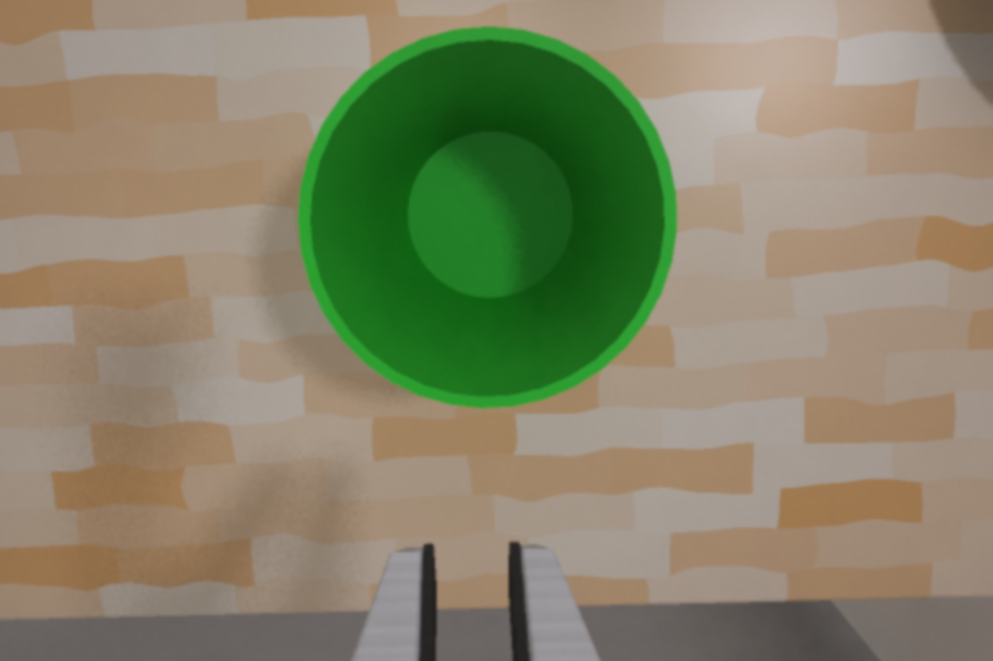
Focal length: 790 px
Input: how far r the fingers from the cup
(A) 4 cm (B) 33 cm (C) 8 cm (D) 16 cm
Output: D
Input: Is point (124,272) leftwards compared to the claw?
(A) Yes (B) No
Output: A
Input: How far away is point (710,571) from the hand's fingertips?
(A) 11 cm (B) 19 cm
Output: B
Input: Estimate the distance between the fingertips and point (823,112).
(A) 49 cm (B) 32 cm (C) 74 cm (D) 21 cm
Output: D
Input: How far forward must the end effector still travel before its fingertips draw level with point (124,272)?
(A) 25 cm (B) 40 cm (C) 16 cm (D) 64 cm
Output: C
